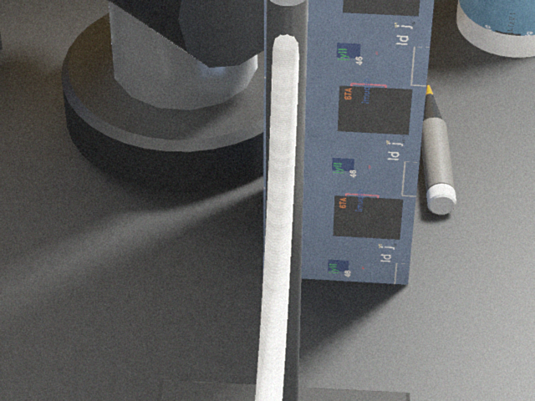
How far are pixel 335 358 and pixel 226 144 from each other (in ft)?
0.414

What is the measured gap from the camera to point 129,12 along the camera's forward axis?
2.556ft

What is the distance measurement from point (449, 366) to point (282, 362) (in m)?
0.215

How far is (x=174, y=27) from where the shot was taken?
0.752 meters

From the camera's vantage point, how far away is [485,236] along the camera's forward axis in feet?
2.658

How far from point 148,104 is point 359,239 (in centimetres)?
13.6

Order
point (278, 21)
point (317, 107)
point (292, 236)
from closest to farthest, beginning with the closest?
1. point (278, 21)
2. point (292, 236)
3. point (317, 107)

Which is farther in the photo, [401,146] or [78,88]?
[78,88]

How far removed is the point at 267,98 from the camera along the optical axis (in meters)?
0.571

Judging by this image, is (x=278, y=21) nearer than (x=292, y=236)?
Yes

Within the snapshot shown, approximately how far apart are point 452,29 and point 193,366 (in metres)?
0.284

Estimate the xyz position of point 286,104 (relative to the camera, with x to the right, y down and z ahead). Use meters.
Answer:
(0.006, -0.032, 0.554)

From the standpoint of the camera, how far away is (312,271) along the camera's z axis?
78.4 cm

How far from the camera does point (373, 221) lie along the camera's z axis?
75.8 centimetres

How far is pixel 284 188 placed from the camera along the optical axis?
0.560 m

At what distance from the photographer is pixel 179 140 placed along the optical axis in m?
0.808

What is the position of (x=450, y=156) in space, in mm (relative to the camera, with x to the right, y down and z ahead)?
(93, -22, 838)
